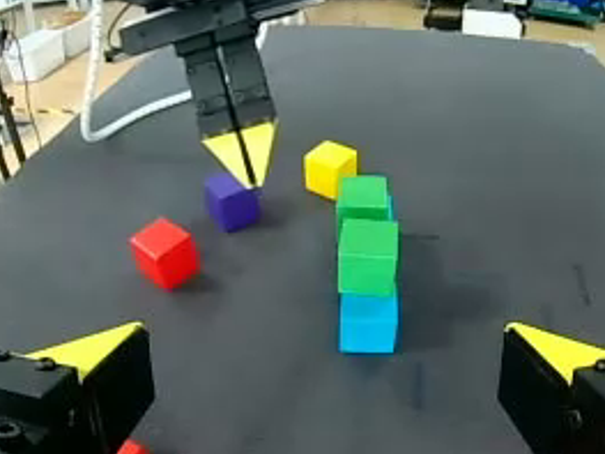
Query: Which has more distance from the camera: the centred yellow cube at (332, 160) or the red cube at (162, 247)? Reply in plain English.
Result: The centred yellow cube is the farther one.
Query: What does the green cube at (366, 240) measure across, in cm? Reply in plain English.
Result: 2.9 centimetres wide.
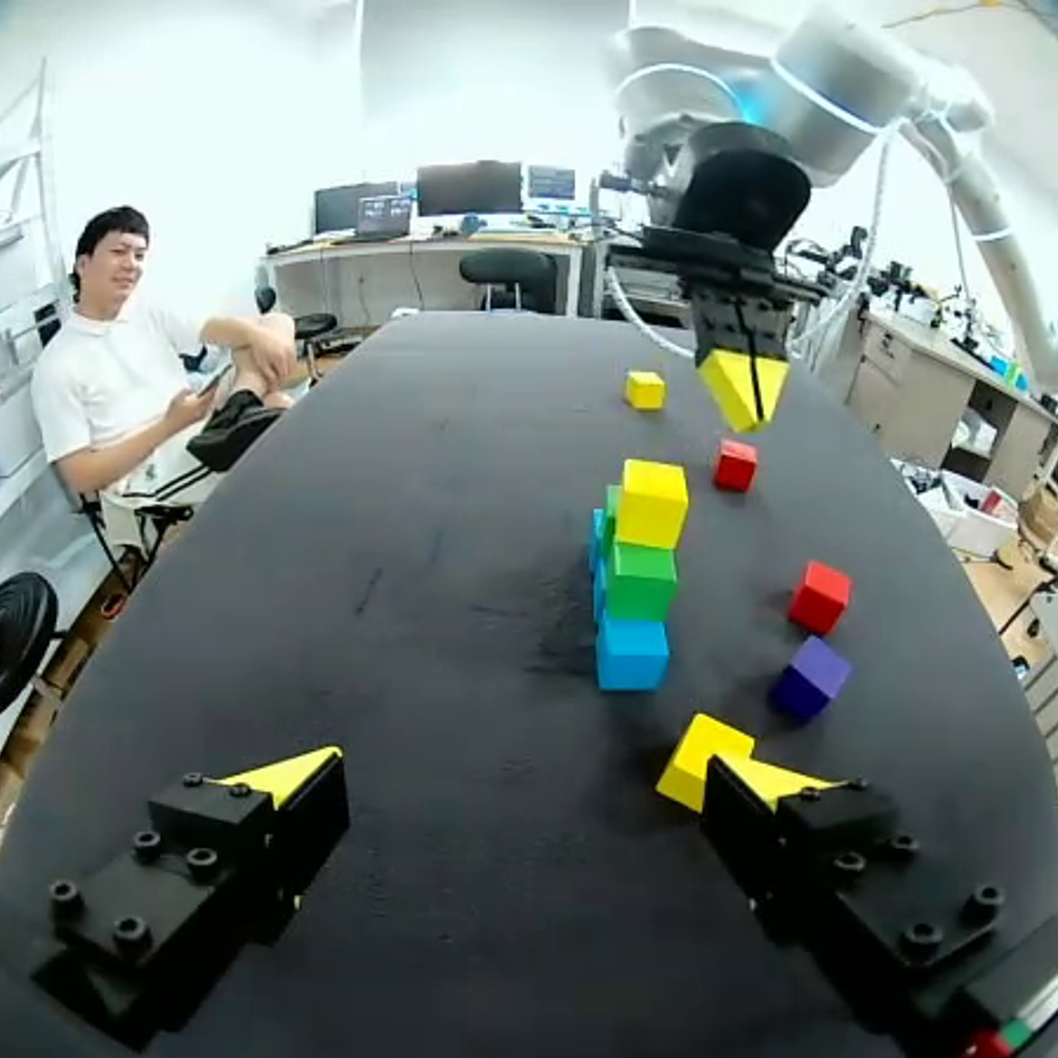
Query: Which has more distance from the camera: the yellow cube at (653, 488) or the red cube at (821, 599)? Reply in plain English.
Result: The red cube is the farther one.
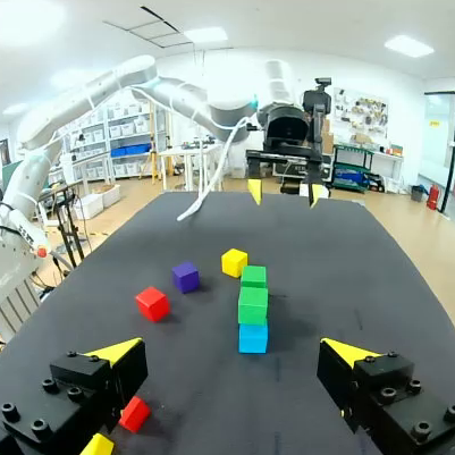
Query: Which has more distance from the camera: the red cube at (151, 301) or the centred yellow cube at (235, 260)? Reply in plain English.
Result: The centred yellow cube is the farther one.
